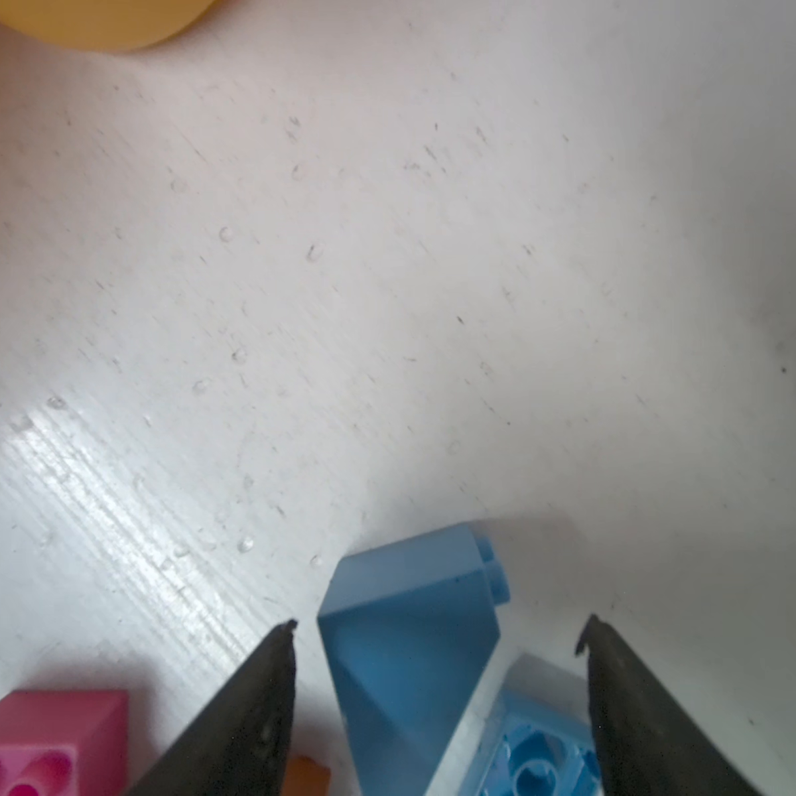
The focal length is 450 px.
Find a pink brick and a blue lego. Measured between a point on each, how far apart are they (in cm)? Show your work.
Pink brick: pixel (46, 744), depth ≈ 10.7 cm
Blue lego: pixel (408, 628), depth ≈ 9.9 cm
Offset in the image plane ≈ 9.3 cm
Depth offset = 10.7 - 9.9 = 0.8 cm
Straight-line distance = √(offset in the image plane² + depth offset²) = √(9.3² + 0.8²) = 9.3 cm
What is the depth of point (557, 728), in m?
0.13
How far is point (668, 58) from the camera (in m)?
0.13
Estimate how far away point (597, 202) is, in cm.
13.1
